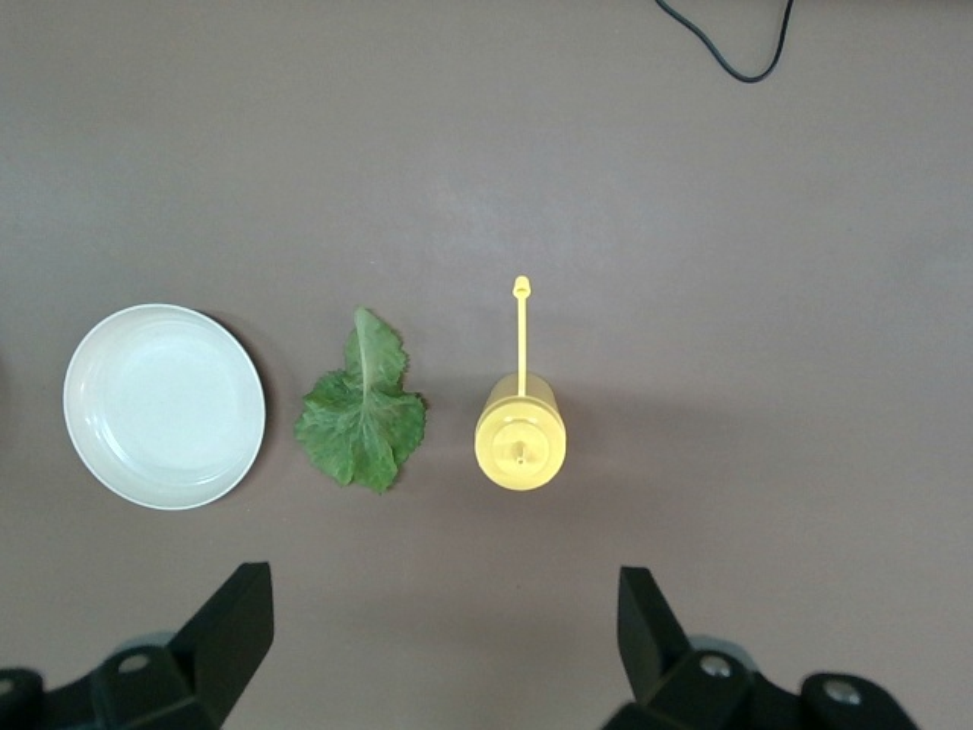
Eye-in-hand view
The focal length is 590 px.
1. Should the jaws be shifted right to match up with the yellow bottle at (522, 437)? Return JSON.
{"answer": true}
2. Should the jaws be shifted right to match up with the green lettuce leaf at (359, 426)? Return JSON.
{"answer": false}
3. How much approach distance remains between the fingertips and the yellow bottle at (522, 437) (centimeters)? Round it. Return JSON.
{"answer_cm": 22}
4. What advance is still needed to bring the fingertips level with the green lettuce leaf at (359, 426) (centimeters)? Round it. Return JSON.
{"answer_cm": 39}
